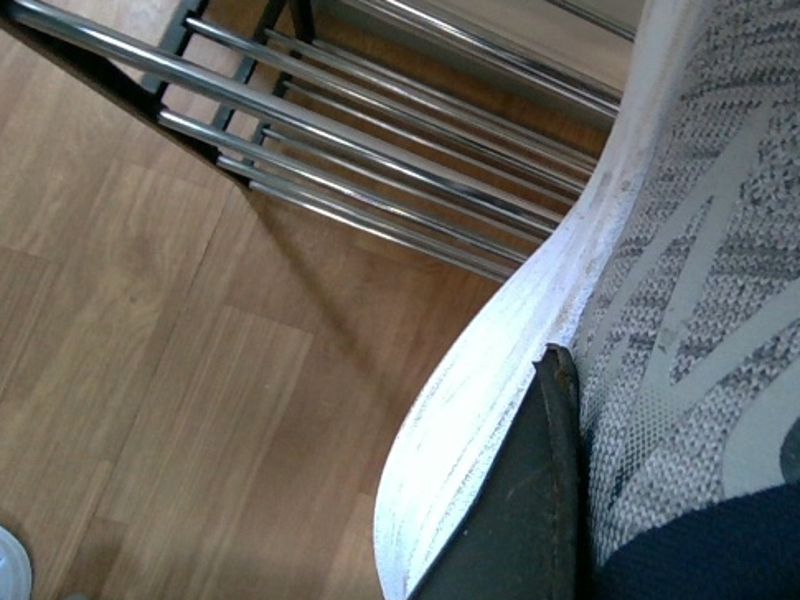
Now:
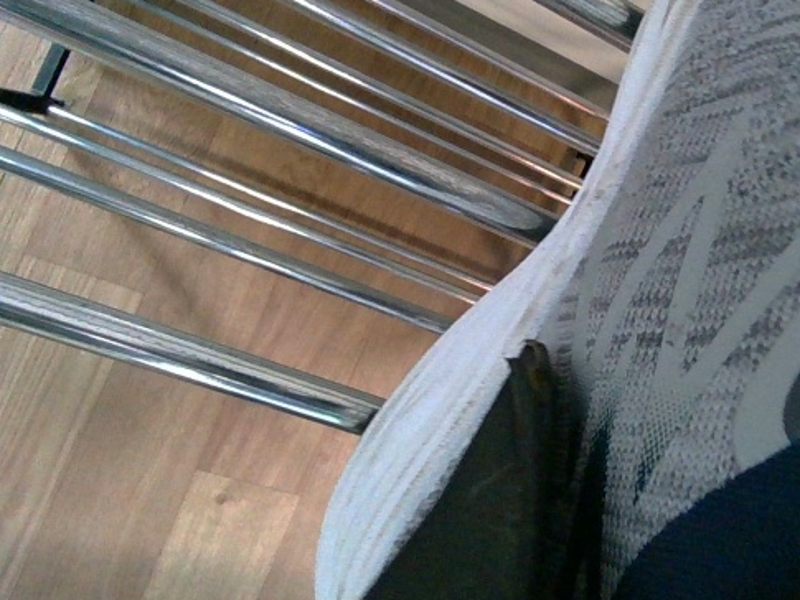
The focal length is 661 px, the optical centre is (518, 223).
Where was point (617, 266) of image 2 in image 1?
moved
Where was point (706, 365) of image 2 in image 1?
moved
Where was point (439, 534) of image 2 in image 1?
on the gripper
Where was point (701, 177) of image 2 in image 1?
moved
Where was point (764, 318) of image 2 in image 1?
moved
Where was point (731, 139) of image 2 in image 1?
moved
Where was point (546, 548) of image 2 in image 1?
on the gripper
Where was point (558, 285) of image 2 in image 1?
moved
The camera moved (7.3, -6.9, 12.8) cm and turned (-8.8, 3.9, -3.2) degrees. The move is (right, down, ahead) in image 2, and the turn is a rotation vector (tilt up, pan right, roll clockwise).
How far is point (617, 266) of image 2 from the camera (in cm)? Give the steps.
Same point in image 1: it moved, so can't triangulate
Estimated depth ~ 10.0 cm
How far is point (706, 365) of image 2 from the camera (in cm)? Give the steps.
Same point in image 1: it moved, so can't triangulate
Estimated depth ~ 7.5 cm
